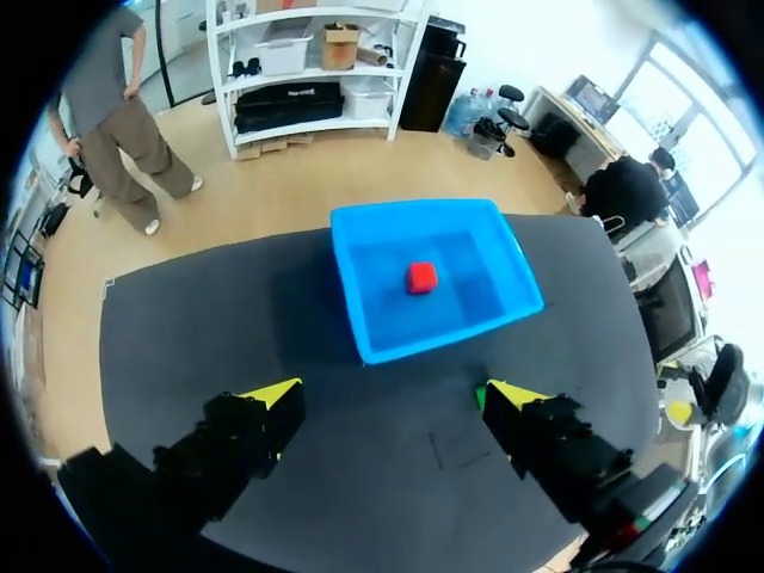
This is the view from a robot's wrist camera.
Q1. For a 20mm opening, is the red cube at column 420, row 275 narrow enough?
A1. No

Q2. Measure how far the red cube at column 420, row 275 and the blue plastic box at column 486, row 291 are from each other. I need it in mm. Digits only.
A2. 113

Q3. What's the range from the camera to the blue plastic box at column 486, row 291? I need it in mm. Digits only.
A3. 340

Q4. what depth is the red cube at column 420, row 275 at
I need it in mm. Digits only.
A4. 292

